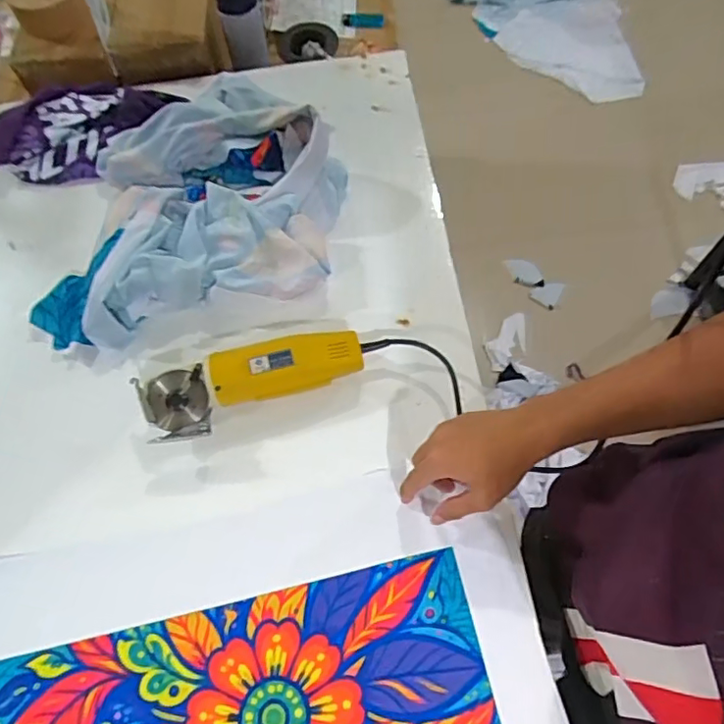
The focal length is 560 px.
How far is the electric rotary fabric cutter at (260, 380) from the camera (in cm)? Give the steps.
Opposite edges: (144, 414), (360, 343)
Real size across the view ≈ 25.4 cm
Size in the image = √((360 - 144)² + (414 - 343)²) = 227 px
Distance = focal length × real size / size in the image = 560 × 25.4 / 227 = 62.7 cm
